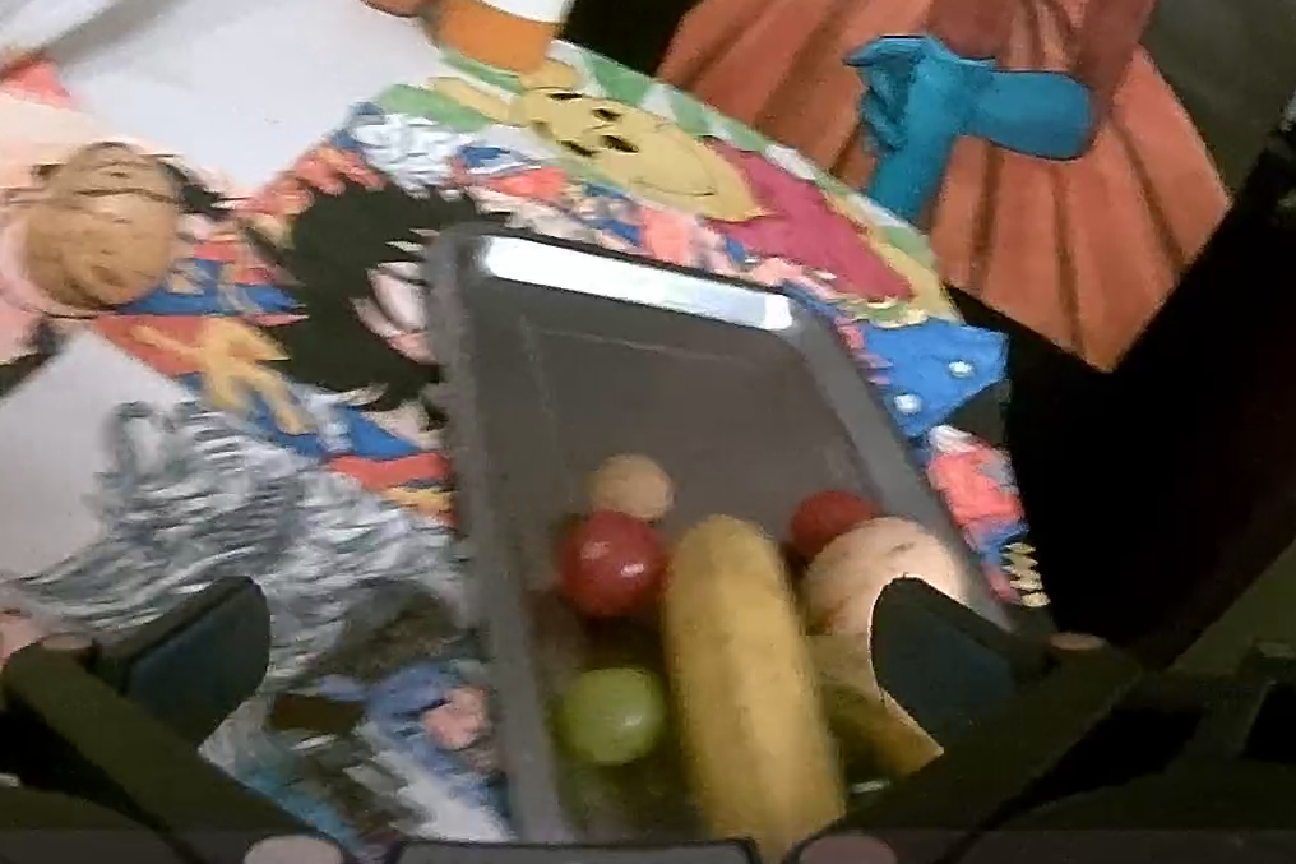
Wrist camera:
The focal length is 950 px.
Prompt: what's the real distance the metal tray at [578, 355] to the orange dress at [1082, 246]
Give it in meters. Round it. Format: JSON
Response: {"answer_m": 0.73}

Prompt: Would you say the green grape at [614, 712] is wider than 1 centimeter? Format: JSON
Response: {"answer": true}

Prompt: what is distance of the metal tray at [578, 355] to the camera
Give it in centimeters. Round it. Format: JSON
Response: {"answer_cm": 37}

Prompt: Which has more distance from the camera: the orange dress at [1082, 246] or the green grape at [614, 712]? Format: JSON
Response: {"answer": "orange dress"}

